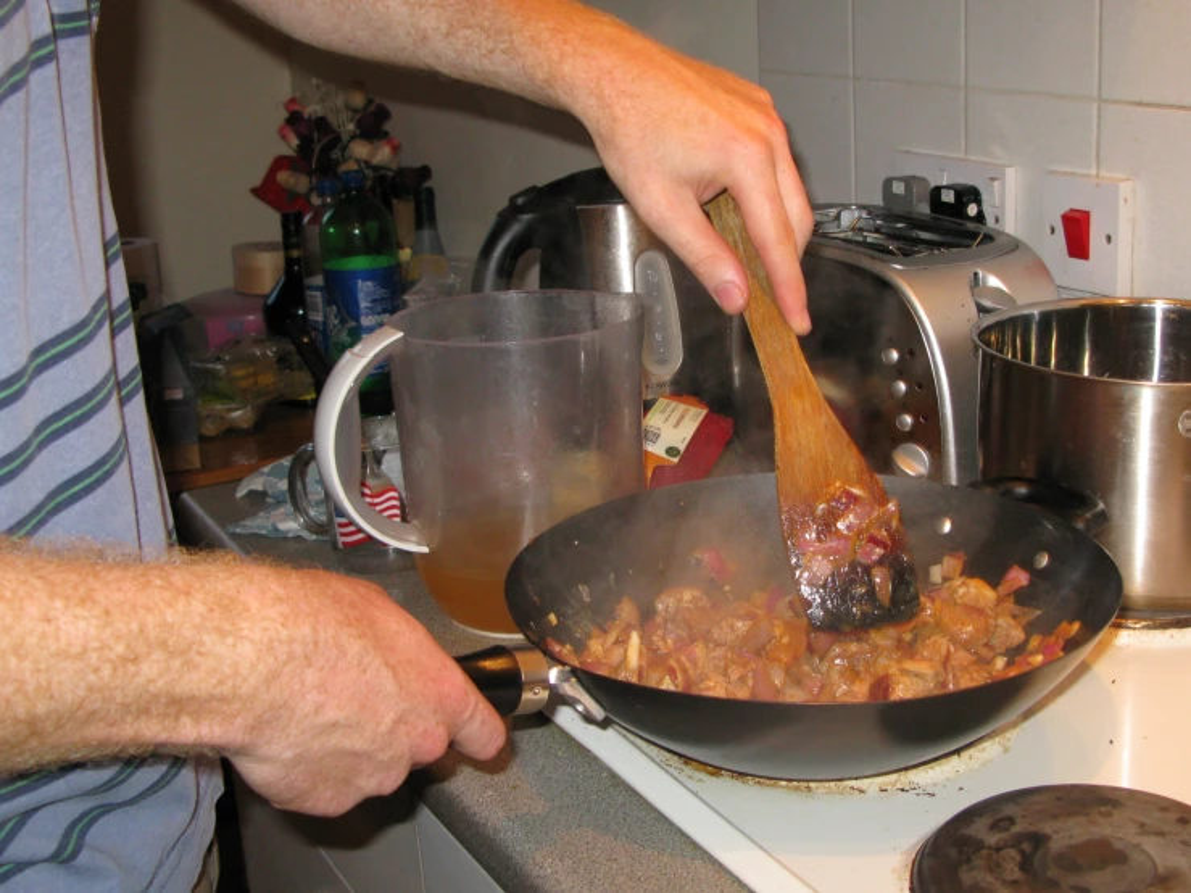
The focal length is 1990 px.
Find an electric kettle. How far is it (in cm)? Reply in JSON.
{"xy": [614, 265], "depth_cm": 128.8}
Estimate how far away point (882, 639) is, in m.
1.027
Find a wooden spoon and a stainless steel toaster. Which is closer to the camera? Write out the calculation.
Wooden spoon: at (817, 463), depth ≈ 103.5 cm
Stainless steel toaster: at (896, 334), depth ≈ 115.7 cm
Compare the depths: 103.5 < 115.7
Closer to the camera: wooden spoon
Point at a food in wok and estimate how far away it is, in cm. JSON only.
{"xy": [811, 656], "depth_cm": 102.8}
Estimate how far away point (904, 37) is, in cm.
129.3
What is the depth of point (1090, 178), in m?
1.188
